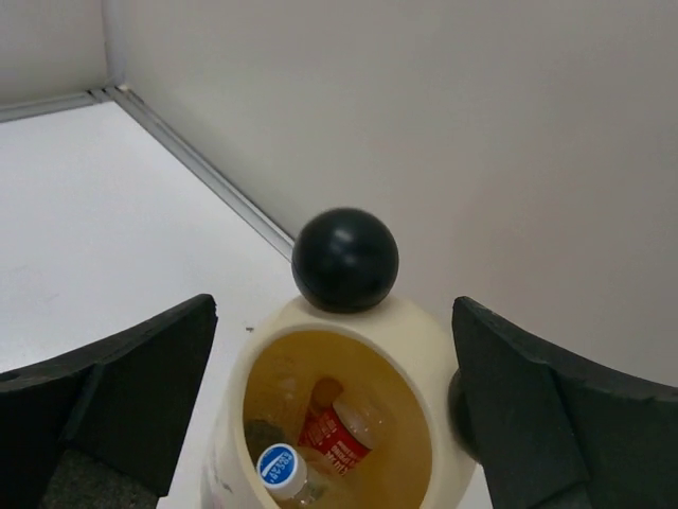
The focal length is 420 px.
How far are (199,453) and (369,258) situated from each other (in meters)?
0.38

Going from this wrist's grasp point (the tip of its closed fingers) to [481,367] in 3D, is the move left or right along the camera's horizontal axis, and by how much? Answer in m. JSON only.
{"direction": "right", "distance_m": 0.042}

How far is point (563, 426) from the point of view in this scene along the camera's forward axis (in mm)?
71

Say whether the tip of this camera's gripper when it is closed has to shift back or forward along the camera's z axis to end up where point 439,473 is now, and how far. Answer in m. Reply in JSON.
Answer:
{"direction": "forward", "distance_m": 0.099}

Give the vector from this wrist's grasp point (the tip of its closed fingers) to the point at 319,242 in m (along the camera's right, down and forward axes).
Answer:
(-0.012, -0.025, 0.113)

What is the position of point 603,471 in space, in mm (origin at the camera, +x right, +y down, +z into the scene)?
(39, 33, 62)

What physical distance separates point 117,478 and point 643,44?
1.537ft

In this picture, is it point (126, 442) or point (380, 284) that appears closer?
point (126, 442)

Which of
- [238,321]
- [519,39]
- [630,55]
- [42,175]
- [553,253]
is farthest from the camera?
[42,175]

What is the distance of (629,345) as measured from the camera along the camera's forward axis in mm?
473

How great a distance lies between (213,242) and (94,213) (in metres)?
0.19

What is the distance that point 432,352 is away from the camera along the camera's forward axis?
27.6cm

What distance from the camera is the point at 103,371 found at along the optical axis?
0.267 ft

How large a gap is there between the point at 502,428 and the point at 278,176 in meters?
0.67

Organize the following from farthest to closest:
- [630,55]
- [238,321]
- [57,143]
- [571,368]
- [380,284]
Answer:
[57,143], [238,321], [630,55], [380,284], [571,368]

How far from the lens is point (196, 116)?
0.79 meters

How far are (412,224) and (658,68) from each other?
12.51 inches

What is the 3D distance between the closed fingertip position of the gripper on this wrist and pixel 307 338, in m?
0.15

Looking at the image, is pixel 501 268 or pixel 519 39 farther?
pixel 501 268

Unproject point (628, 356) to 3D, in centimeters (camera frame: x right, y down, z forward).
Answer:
(32.7, 12.3, 48.0)

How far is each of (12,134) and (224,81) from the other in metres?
0.38

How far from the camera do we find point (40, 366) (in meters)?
0.08

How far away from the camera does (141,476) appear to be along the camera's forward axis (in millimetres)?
96

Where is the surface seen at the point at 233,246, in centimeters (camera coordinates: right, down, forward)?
(-19.7, -0.9, 71.2)

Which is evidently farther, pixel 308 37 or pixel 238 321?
pixel 238 321

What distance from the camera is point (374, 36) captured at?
0.51 meters

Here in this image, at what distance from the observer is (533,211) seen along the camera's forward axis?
0.48m
